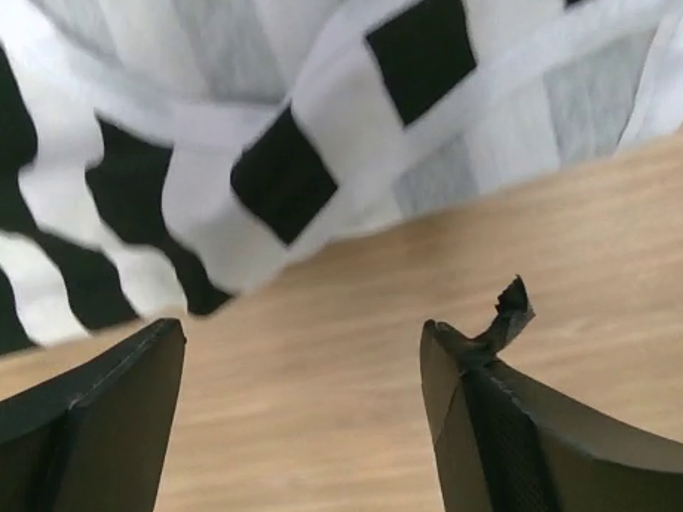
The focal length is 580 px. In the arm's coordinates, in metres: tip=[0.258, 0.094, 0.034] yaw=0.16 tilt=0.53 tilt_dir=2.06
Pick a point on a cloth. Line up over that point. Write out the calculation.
Cloth: at (107, 115)
Spot straight below the gripper: (316, 296)
Error right in the picture: about -0.057 m
Error up in the picture: about 0.052 m
Picture right, in the arm's axes = (cos(yaw), sin(yaw)) = (cos(0.16), sin(0.16)) = (0.987, 0.159)
Picture up, in the arm's axes = (-sin(yaw), cos(yaw)) = (-0.159, 0.987)
Move = error right * picture right + error up * picture up = -0.057 * (0.987, 0.159) + 0.052 * (-0.159, 0.987) = (-0.065, 0.042) m
New position = tip + move = (0.258, 0.094) + (-0.065, 0.042) = (0.193, 0.136) m
Length of the move = sqrt((-0.065)^2 + 0.042^2) = 0.077 m
Lined up to begin with (within 0.02 m)? 0.077 >= 0.02, so no
